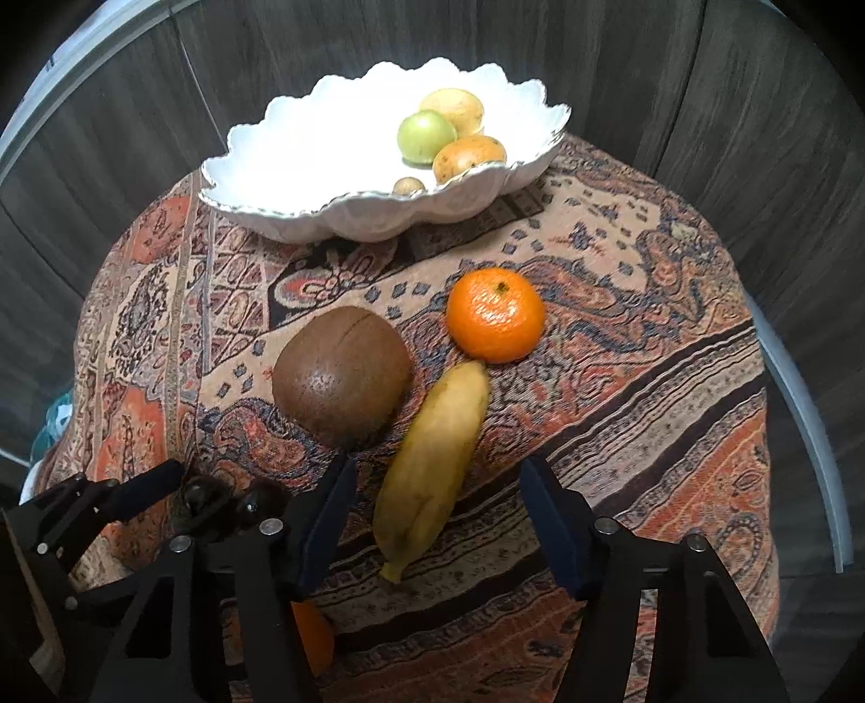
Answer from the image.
If the brown rough-skinned round fruit at <341, 379> were slid straight toward the mandarin at <495, 314>, would it move right or left across the image?
right
Suppose a light puff of air blows the mandarin at <495, 314> slightly toward the camera's right. Do the mandarin at <495, 314> and the brown rough-skinned round fruit at <341, 379> end up closer together or further apart?
further apart
Suppose the image is mirrored top-to-bottom; is the green round fruit at <425, 136> then positioned lower in it than the mandarin at <495, 314>?
yes
